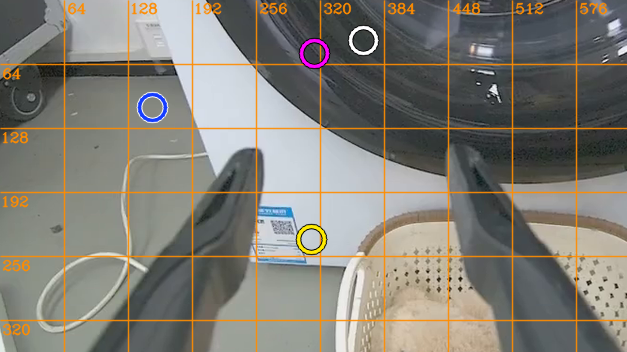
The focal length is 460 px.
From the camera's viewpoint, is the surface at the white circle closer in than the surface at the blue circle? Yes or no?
yes
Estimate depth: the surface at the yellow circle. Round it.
0.58 m
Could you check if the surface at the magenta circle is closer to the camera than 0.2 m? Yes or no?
no
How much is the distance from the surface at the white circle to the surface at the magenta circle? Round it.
0.04 m
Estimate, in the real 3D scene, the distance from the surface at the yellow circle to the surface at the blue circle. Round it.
0.64 m
